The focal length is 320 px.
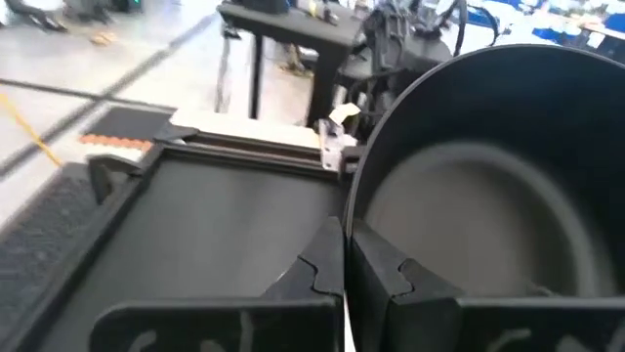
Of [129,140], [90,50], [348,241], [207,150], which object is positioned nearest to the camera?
[348,241]

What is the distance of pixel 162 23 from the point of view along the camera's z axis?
430.5 centimetres

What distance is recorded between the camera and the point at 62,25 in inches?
142.02

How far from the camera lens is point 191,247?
41.0 cm

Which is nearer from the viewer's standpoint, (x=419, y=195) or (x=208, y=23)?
(x=419, y=195)

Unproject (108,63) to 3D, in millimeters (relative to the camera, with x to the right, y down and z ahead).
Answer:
(-2027, -1140, 3075)

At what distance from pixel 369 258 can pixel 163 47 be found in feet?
14.002

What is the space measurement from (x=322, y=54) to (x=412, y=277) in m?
0.959

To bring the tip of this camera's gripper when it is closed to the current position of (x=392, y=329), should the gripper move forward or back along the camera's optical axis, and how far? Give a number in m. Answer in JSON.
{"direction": "back", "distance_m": 0.051}

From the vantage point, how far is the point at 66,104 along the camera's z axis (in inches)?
93.40

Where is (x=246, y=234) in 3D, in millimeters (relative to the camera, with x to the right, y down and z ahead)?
(-96, 77, 444)

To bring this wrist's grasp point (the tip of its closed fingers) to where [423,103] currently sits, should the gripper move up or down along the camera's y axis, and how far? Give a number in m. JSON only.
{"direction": "up", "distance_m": 0.051}

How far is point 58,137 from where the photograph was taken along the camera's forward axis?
80.74 inches

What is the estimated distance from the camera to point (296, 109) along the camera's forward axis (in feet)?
8.953

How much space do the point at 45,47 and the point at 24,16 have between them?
95.5cm

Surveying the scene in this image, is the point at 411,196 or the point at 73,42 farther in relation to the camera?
the point at 73,42

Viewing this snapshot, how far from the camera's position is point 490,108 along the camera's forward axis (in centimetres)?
15.1

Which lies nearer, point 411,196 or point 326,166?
point 411,196

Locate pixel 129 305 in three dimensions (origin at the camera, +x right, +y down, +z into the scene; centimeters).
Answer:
(-2.1, 1.4, 3.5)

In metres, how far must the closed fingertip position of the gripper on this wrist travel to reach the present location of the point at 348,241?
0.021

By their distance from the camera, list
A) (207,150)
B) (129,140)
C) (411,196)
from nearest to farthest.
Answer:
(411,196), (207,150), (129,140)

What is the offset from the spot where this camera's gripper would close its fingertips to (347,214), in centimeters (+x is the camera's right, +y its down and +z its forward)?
(0.0, -0.8, -1.0)

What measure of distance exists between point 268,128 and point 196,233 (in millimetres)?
319

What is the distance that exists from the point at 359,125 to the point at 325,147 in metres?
0.123

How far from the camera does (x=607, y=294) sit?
0.148 meters

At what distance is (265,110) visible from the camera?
8.580 ft

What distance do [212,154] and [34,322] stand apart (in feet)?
1.081
